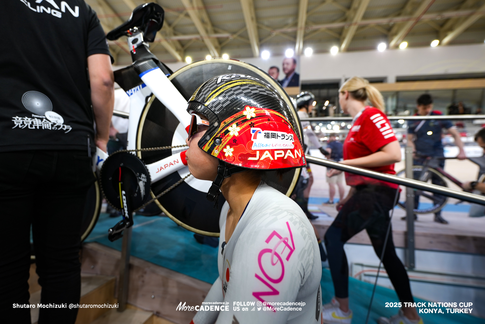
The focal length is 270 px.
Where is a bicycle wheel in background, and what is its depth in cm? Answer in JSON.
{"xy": [172, 133], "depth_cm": 109.9}
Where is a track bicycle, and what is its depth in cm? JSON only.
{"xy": [165, 133], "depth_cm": 111.3}
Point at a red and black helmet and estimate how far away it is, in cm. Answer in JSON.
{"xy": [247, 125], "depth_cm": 68.1}
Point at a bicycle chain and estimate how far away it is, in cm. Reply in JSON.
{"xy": [167, 189], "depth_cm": 106.6}
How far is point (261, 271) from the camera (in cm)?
56.8
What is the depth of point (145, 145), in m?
1.138
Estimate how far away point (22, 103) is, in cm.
81.2
